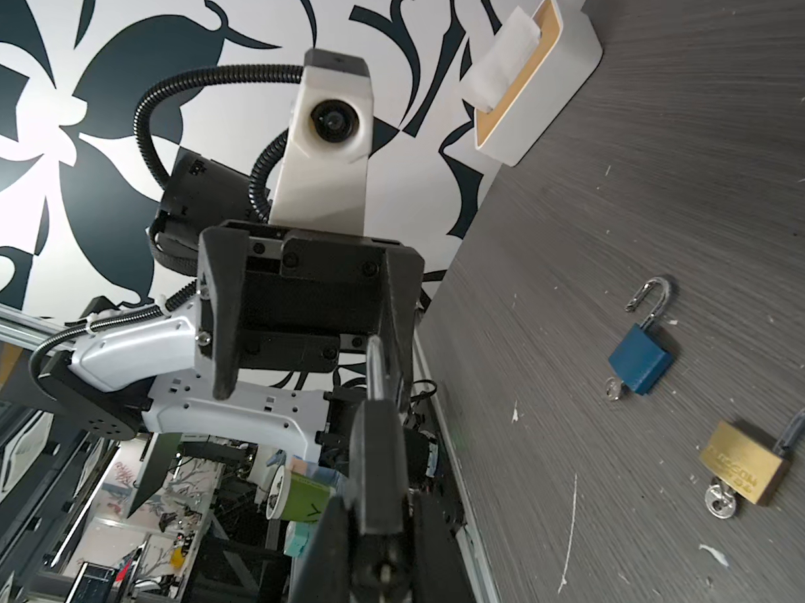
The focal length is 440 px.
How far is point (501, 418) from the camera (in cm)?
45.8
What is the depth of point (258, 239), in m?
0.217
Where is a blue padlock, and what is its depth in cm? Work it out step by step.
Pixel: (639, 360)
Endpoints: (631, 390), (666, 278)
Size in the image = sqrt((666 - 631)^2 + (390 - 278)^2) = 117 px
True size ≈ 8.2 cm
Distance from the camera = focal length * true size / size in the image = 440 * 8.2 / 117 = 30.8 cm
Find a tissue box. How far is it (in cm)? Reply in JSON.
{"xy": [564, 60], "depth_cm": 51.8}
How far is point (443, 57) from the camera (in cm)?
68.3
